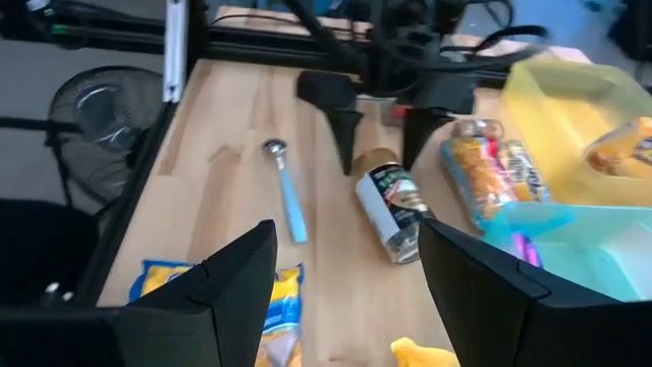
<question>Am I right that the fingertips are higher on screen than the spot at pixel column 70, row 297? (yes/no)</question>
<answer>yes</answer>
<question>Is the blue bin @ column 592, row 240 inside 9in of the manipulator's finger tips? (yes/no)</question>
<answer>no</answer>
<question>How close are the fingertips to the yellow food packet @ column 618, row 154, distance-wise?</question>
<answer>17.1in</answer>
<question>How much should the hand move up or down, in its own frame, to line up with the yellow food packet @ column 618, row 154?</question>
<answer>2.0in down</answer>
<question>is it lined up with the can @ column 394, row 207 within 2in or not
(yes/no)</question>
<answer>no</answer>
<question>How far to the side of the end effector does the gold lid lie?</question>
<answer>1.8in to the right</answer>
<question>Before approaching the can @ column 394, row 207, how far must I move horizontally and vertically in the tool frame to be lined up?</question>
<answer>2.1in to the right, 2.9in down</answer>
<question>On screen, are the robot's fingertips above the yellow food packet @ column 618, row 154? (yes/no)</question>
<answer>no</answer>
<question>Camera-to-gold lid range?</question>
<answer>13.7in</answer>
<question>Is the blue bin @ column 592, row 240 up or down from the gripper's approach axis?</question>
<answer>down</answer>
